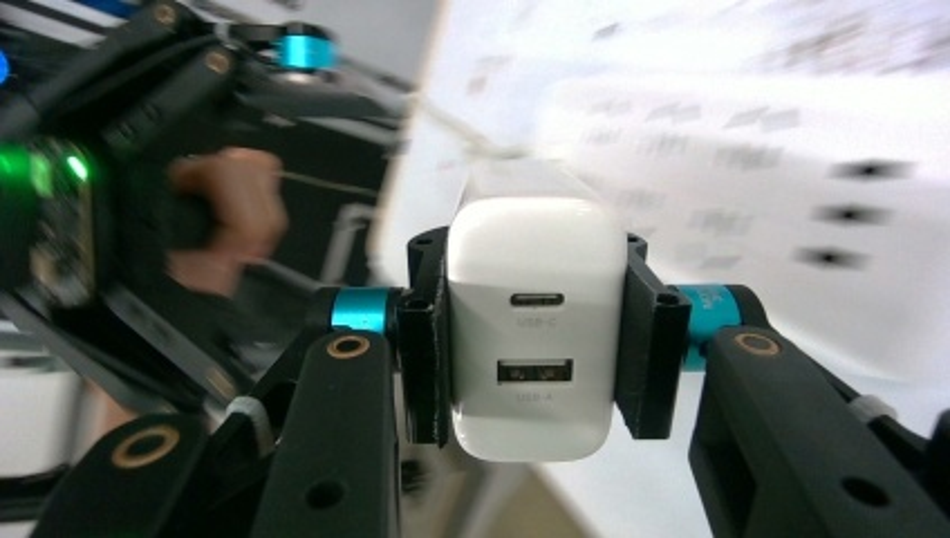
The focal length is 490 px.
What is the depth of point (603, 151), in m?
0.24
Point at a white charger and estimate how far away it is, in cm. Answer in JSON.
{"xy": [536, 326], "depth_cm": 9.2}
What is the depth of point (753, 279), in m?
0.17
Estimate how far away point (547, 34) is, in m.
0.35
